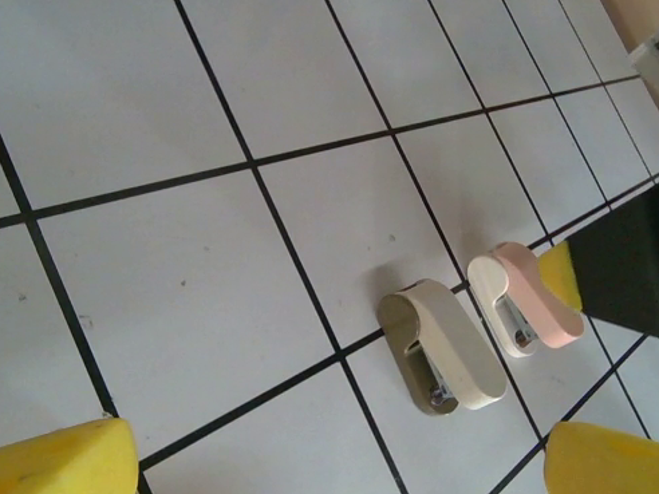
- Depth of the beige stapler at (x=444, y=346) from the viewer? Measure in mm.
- 239 millimetres
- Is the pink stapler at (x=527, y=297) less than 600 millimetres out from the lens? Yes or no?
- yes
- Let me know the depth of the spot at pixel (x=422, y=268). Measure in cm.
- 29.4 centimetres
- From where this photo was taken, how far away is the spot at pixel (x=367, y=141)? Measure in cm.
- 30.3 centimetres
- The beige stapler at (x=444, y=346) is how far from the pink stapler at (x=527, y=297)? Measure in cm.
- 7.4 centimetres
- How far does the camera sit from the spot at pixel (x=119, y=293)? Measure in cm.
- 20.3 centimetres
